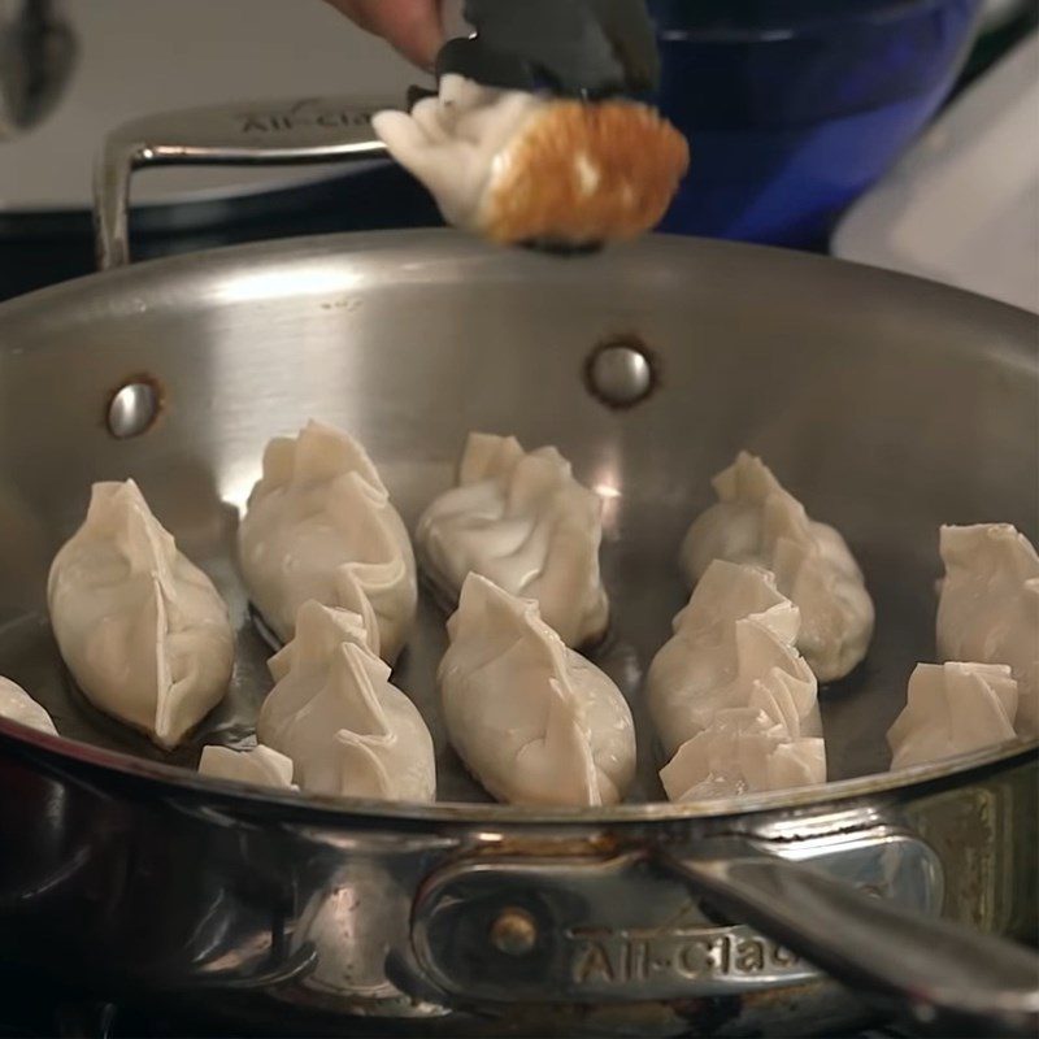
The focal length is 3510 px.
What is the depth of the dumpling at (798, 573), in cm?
73.8
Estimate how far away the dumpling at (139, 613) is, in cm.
70.9
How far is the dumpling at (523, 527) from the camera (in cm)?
74.3
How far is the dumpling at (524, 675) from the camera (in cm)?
68.6
